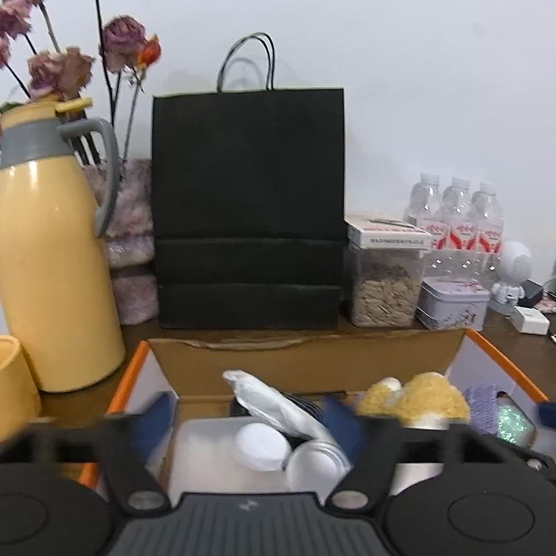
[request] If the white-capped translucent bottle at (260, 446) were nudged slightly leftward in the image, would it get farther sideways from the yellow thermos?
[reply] No
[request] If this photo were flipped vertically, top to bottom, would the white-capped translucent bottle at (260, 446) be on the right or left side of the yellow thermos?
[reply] Right
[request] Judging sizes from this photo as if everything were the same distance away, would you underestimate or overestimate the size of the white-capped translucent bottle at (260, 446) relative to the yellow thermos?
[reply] Overestimate
